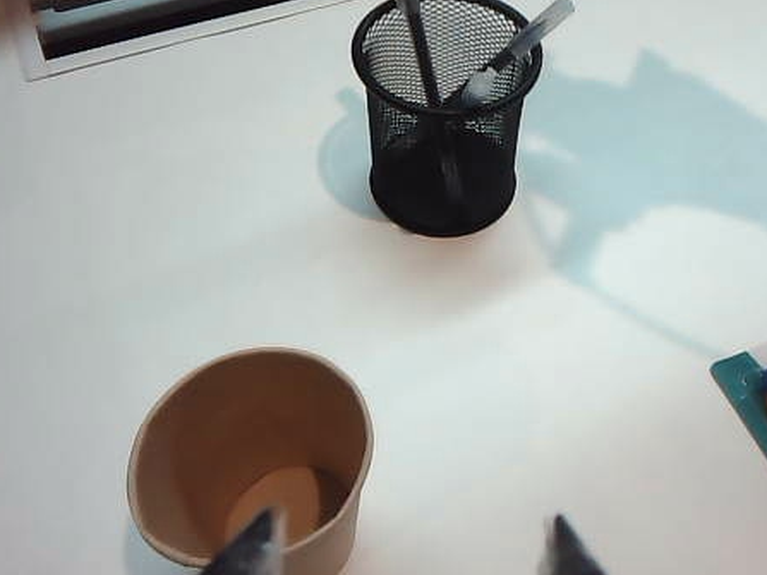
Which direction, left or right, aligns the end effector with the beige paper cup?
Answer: left
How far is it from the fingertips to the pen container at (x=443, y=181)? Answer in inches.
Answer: 12.0
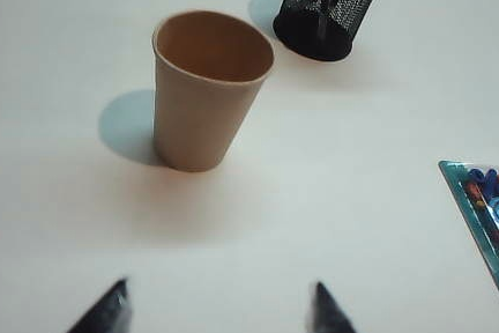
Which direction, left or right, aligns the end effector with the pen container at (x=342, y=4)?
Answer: right
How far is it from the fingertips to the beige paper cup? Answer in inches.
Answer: 11.0
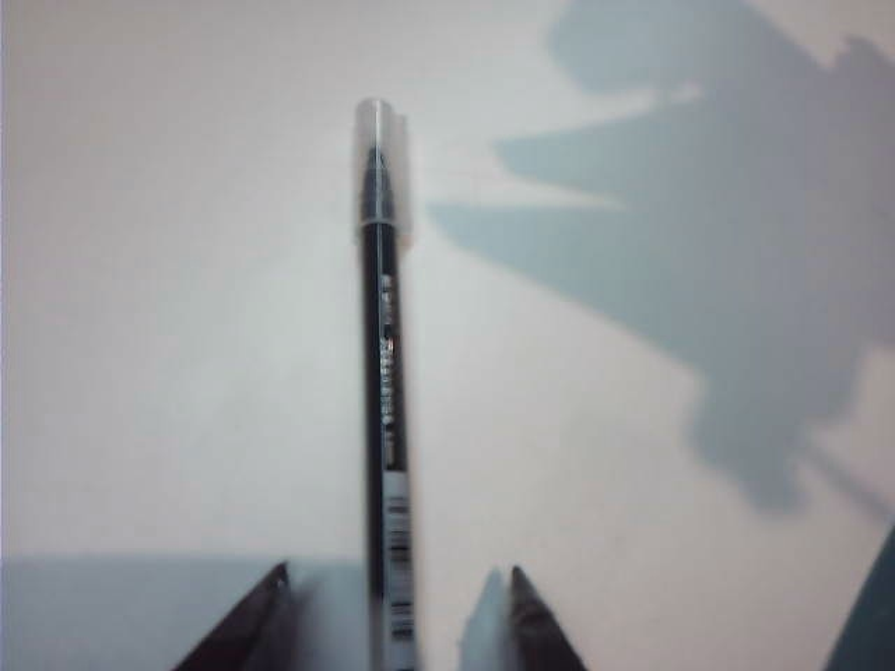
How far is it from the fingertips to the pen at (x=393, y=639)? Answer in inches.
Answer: 0.5
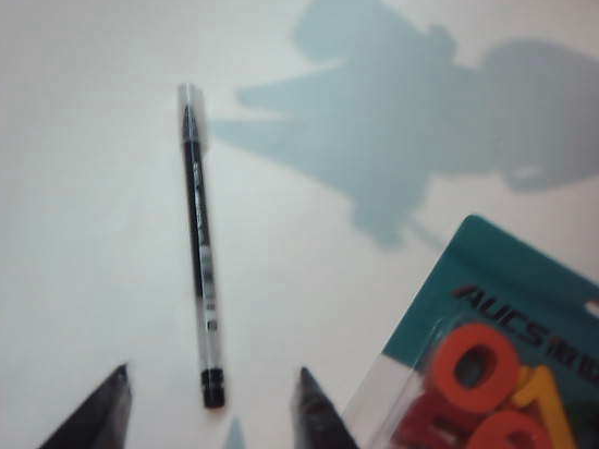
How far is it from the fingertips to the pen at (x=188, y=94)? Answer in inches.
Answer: 7.0
